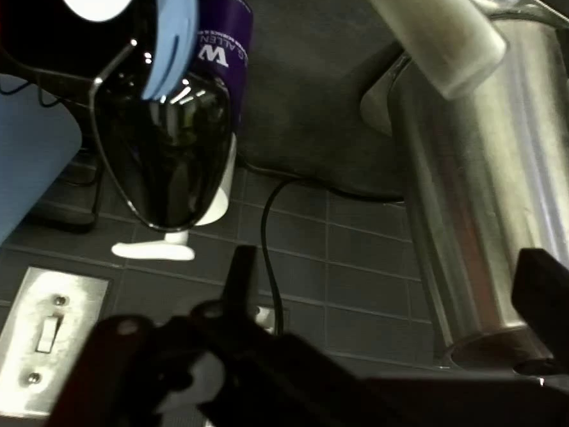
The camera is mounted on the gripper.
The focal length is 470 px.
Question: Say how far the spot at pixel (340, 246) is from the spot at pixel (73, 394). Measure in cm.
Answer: 43.7 cm

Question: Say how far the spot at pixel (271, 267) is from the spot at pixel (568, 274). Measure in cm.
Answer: 35.4 cm

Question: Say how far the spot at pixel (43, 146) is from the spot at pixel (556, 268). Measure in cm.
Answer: 35.2 cm

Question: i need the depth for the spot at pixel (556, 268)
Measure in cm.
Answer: 13.6 cm

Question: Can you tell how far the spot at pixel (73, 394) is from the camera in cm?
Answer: 8.7 cm

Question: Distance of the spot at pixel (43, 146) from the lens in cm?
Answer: 36.1 cm

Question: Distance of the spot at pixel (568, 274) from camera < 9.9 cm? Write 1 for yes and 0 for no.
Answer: 0

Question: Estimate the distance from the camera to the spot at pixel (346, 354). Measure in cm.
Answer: 45.8 cm

